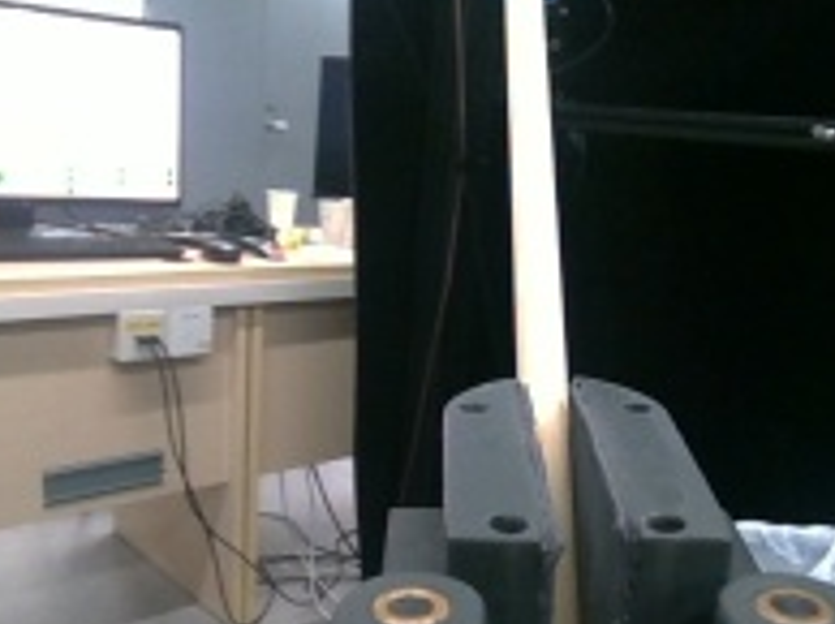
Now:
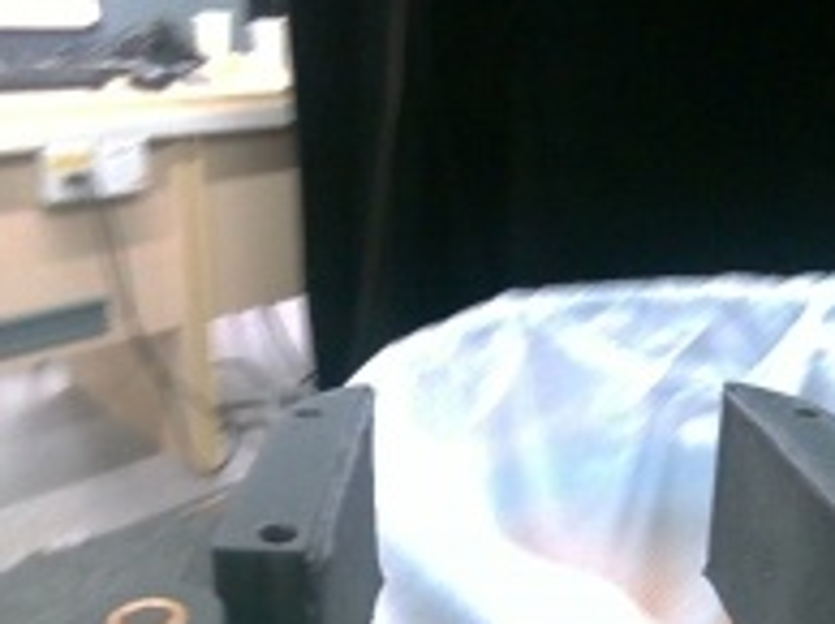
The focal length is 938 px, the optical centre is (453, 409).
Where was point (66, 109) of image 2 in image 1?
[145, 276]
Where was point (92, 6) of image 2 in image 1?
[174, 184]
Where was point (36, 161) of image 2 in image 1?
[114, 322]
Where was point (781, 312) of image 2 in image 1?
[809, 549]
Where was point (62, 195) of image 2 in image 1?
[133, 355]
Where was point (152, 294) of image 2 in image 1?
[206, 450]
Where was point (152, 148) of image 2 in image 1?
[218, 314]
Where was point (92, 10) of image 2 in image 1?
[173, 187]
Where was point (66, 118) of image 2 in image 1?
[144, 284]
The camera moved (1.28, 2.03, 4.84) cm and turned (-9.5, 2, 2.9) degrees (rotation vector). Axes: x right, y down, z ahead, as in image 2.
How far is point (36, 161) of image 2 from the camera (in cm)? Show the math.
Match in image 1: (114, 322)
Lens distortion: small
Without the rotation = (114, 322) rotated by (9.5, -2, -2.9) degrees = (58, 178)
Shift in x = 58 − 36 = 22 px
Pixels from centre = 58 − 453 = -395 px
Depth = (focal length × move right − pixels from centre × move ahead) / shift = (938 × 1.28 − (-395) × 4.84) / 22 = (1200.64 − (-1911.8)) / 22 = 3112.44 / 22 = 141.5 cm
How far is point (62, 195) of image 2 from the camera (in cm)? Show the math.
Match in image 1: (133, 355)
Lens distortion: small
Without the rotation = (133, 355) rotated by (9.5, -2, -2.9) degrees = (82, 212)
Shift in x = 82 − 62 = 20 px
Pixels from centre = 82 − 453 = -371 px
Depth = (focal length × move right − pixels from centre × move ahead) / shift = (938 × 1.28 − (-371) × 4.84) / 20 = (1200.64 − (-1795.64)) / 20 = 2996.28 / 20 = 149.8 cm
